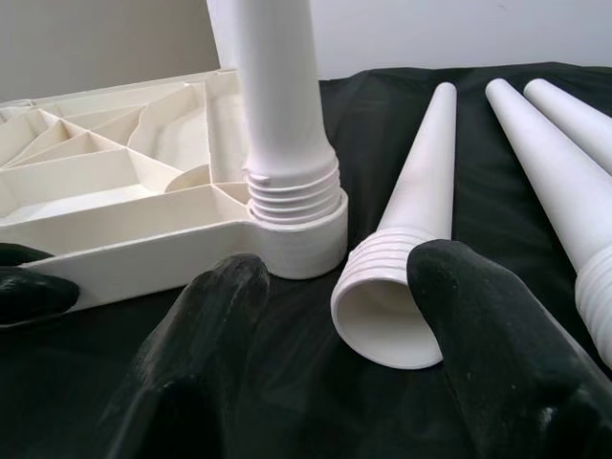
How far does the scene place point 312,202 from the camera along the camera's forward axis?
0.189 meters

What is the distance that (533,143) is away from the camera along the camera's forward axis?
25.1 cm

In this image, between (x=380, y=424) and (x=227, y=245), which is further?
(x=227, y=245)

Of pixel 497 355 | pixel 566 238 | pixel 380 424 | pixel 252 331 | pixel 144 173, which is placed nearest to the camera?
pixel 497 355

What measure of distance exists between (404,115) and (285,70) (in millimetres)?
249

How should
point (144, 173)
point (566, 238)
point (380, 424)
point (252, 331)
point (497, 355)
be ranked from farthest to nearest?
point (144, 173), point (566, 238), point (380, 424), point (252, 331), point (497, 355)

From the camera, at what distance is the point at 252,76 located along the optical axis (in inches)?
6.61

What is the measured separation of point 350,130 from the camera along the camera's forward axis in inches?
14.43

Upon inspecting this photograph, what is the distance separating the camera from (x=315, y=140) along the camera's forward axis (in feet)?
0.610

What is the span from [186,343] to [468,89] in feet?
1.570

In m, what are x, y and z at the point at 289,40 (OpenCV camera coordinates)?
(-0.007, -0.077, 0.160)

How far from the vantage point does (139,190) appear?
306 mm

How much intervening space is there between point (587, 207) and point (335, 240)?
121mm

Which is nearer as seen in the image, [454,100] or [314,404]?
[314,404]

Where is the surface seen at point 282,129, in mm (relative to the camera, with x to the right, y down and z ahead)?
(-11, -44, 177)

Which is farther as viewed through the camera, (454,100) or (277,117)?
(454,100)

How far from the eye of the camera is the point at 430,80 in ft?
1.588

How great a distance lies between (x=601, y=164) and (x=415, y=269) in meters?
0.205

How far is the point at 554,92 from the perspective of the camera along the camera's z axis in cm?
33.7

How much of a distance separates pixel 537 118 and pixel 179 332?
308 millimetres

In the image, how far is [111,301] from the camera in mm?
202

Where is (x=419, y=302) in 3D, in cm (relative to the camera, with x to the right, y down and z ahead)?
(2.8, 2.0, 9.7)

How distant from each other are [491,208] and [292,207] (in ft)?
0.444
